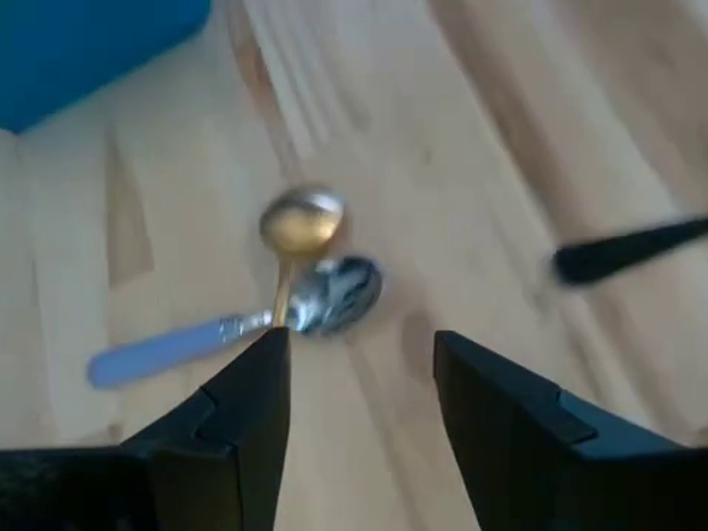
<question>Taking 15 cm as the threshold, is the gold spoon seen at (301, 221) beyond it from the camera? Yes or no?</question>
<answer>yes</answer>
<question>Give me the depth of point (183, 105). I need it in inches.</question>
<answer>~10.7 in</answer>
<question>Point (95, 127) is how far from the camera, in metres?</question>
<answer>~0.292 m</answer>
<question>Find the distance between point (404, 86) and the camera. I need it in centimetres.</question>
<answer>~23.1 cm</answer>
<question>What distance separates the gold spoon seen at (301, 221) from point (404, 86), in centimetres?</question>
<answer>~8.2 cm</answer>
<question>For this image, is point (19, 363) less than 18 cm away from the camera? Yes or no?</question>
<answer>no</answer>
